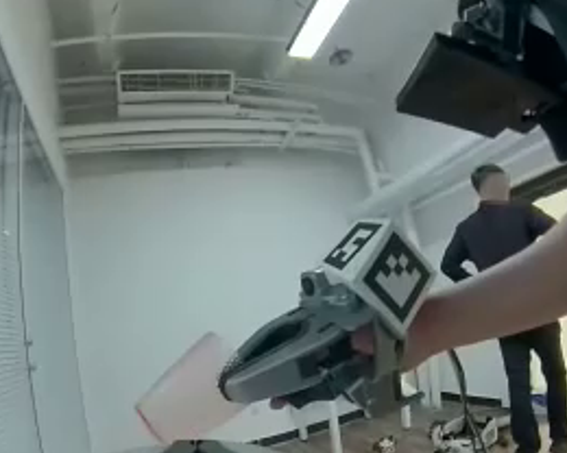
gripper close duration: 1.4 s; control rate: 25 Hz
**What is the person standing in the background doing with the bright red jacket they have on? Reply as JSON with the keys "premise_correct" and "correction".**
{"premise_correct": false, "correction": "The person standing in the background is wearing a dark top, not a bright red jacket."}

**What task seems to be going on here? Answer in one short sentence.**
Someone is using a hand-held gripper to hold a translucent, cup-like object.

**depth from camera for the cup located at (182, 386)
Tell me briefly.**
Approximately 0.25 meters.

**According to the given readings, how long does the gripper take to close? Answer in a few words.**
1.4 s

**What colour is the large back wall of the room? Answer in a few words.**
White or pale grey

